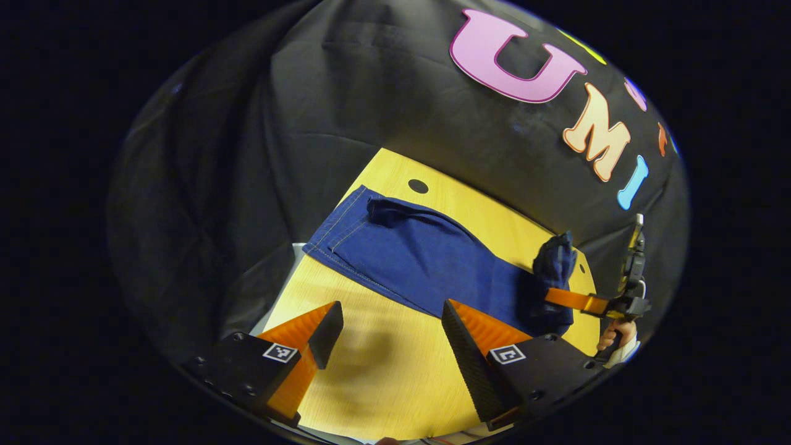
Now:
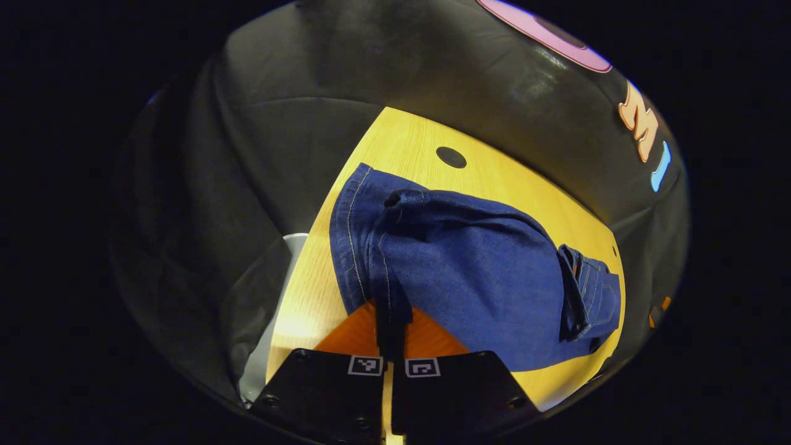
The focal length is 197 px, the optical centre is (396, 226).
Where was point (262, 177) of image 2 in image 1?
[286, 189]
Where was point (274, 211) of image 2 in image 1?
[289, 216]
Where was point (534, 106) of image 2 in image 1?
[487, 143]
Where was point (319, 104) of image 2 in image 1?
[336, 142]
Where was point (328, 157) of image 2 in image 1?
[337, 181]
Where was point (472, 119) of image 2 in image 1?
[441, 157]
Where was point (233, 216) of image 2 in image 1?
[258, 213]
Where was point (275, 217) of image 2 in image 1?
[289, 222]
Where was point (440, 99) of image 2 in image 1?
[417, 143]
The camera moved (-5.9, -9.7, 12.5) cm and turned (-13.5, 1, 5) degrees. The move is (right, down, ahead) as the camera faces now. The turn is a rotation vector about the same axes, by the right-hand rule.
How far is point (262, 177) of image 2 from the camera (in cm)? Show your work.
Same point in image 1: (286, 189)
Lens distortion: too large to triangulate
Depth: about 39.0 cm
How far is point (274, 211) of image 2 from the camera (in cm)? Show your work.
Same point in image 1: (289, 216)
Lens distortion: too large to triangulate
Depth: about 50.2 cm
